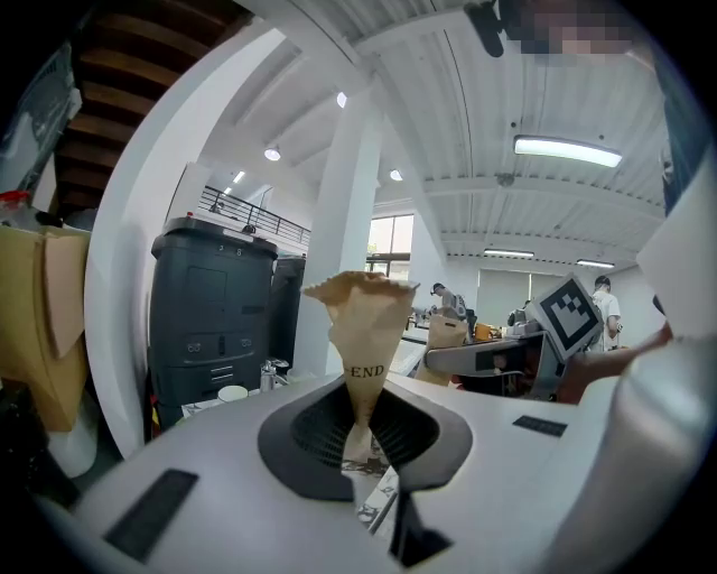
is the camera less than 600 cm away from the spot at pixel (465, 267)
yes

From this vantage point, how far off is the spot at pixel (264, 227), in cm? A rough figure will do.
It's 503 cm away.

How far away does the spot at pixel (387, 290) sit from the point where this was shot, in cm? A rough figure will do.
It's 8 cm away.

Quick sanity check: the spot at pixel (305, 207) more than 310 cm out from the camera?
yes

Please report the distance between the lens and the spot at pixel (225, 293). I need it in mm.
It's roughly 592 mm from the lens.

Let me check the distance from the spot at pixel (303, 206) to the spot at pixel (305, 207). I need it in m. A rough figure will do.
It comes to 0.10 m.

